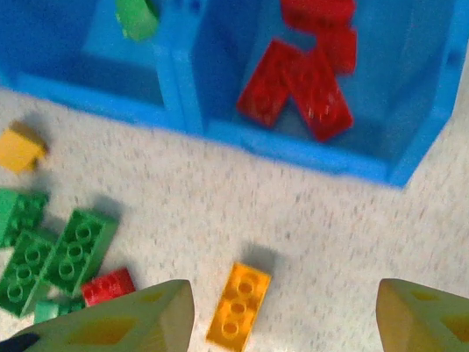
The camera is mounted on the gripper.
**Question:** For this image, determine the depth of the table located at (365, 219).
**Answer:** 28.0 cm.

**Question:** What distance separates the orange brick from the camera?
**Answer:** 26.3 cm.

**Question:** Planning a pinch grasp: is the orange brick narrower than the 2 cm finger gap? (yes/no)
**Answer:** No.

